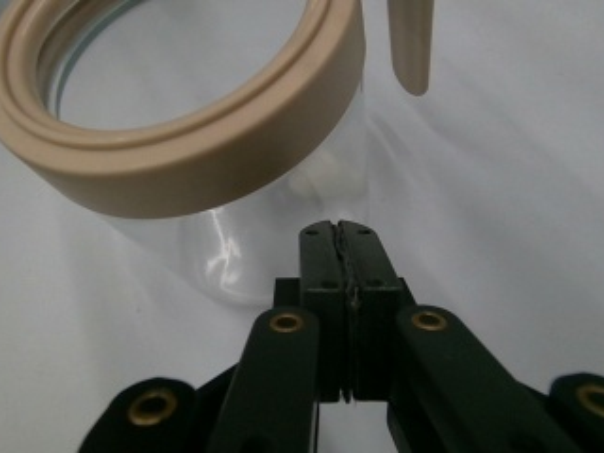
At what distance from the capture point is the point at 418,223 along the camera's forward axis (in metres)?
0.15

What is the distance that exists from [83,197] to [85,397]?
0.10 metres

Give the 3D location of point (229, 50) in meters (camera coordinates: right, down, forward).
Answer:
(-0.038, -0.091, 0.211)

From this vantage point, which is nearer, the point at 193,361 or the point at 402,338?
the point at 402,338

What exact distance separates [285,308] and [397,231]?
0.09 m

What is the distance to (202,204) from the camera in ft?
0.26

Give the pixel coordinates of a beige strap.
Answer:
[410, 42]

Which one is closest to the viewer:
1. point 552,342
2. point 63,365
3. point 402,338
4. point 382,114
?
point 402,338

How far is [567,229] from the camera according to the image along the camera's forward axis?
5.67 inches

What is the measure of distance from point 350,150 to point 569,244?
8.7cm

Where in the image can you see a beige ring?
(185, 142)

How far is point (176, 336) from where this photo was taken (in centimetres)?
15.0

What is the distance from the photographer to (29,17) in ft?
0.30

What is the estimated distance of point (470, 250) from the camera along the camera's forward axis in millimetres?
146

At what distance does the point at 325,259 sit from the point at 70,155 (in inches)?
2.11

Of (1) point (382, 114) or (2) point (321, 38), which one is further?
(1) point (382, 114)

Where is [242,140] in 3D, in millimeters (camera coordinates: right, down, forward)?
(-10, -15, 72)

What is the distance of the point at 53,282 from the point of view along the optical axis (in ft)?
0.55

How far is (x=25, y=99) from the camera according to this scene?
81 mm
